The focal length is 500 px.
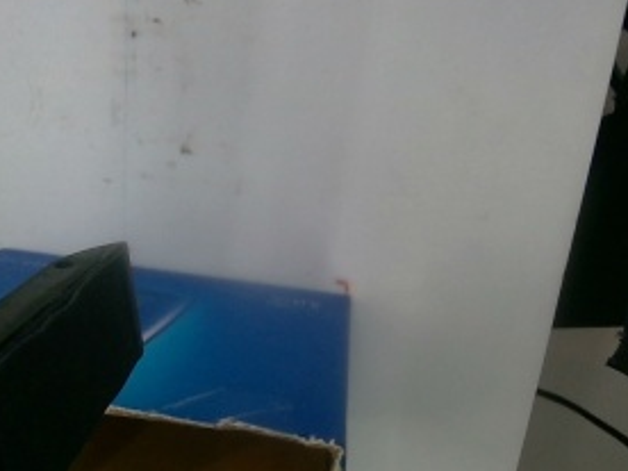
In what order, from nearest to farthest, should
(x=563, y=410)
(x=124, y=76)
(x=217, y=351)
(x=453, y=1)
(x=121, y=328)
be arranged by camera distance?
1. (x=121, y=328)
2. (x=217, y=351)
3. (x=453, y=1)
4. (x=124, y=76)
5. (x=563, y=410)

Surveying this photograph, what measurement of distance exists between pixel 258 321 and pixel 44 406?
21.0 cm

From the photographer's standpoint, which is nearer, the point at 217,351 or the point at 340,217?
the point at 217,351

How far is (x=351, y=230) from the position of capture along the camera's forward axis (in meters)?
0.327

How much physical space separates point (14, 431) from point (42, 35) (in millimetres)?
322

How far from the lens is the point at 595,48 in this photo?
0.958 ft

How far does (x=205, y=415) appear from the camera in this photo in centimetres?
18.4

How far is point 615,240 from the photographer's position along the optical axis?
422 mm

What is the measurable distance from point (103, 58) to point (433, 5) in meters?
0.206

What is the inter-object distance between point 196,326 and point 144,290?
0.060 meters

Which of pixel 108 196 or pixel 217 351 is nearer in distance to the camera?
pixel 217 351

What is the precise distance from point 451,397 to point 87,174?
0.294 m

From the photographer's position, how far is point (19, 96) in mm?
324

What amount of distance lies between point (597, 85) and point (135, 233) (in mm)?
311

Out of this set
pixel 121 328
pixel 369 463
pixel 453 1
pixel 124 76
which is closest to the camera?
pixel 121 328

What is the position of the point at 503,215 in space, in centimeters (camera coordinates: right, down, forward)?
(12.4, -1.3, 31.7)

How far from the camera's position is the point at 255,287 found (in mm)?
329

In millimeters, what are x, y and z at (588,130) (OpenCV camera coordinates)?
(171, -65, 302)

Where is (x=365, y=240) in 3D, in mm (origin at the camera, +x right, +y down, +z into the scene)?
(34, 3, 328)

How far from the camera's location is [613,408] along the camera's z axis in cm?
105.2

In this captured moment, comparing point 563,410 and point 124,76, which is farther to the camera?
point 563,410

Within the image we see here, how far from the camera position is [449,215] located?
1.050ft

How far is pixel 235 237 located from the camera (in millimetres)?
334
